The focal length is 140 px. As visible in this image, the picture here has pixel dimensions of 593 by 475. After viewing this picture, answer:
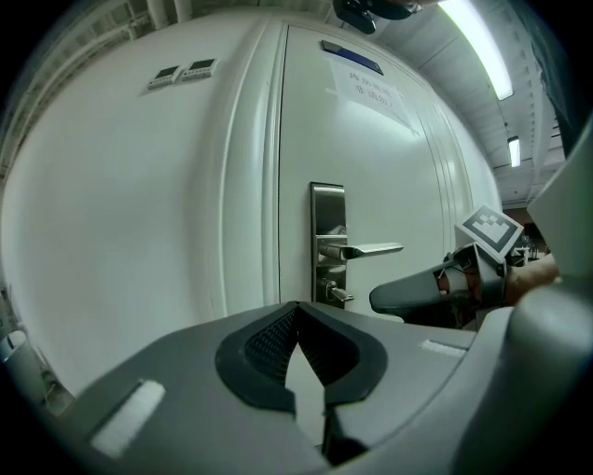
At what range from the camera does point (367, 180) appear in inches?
11.02

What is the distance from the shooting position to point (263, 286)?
0.738ft

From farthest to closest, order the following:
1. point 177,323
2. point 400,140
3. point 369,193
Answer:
point 400,140, point 369,193, point 177,323

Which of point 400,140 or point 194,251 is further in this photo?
point 400,140

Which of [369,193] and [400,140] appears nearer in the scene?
[369,193]

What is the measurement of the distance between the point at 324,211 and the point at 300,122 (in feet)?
0.648

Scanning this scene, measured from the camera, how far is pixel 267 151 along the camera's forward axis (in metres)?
0.226

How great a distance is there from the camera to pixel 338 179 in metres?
0.263

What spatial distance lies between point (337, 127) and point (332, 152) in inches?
3.00

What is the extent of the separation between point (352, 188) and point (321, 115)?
0.187m

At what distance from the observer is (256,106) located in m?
0.212

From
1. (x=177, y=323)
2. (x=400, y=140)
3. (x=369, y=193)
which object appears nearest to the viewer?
(x=177, y=323)

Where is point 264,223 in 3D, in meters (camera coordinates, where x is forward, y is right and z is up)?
(0.227, -0.053, 0.023)

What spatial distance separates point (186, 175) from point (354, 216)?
0.322m

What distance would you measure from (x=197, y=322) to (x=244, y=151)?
30.8 cm

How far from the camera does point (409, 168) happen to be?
31.8 cm

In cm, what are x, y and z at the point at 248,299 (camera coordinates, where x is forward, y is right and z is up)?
(21.3, -7.8, -10.0)

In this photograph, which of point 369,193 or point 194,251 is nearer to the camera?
point 194,251

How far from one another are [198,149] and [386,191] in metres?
0.403

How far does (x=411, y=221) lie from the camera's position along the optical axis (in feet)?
1.029

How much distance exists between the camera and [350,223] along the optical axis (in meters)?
0.268

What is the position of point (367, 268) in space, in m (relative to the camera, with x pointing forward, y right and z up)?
(0.279, 0.152, -0.066)

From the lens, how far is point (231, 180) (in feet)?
0.662
